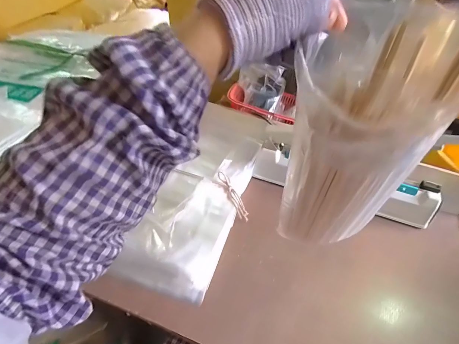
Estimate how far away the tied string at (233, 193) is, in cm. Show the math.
Opposite edges: (219, 170), (247, 221)
True span ≈ 13.0 cm
Span in pixels = √((247 - 219)² + (221 - 170)²) = 58 px
Focal length ≈ 280 px
Distance = focal length × true span / span in pixels = 280 × 13.0 / 58 = 62.8 cm
